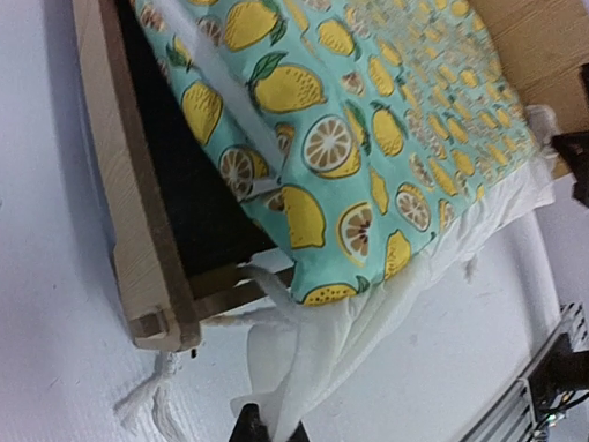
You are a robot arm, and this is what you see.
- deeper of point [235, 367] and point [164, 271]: point [235, 367]
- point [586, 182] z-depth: 0.33 m
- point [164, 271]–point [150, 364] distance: 0.12 m
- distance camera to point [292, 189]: 0.12 m
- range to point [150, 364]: 0.23 m
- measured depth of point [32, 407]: 0.18 m
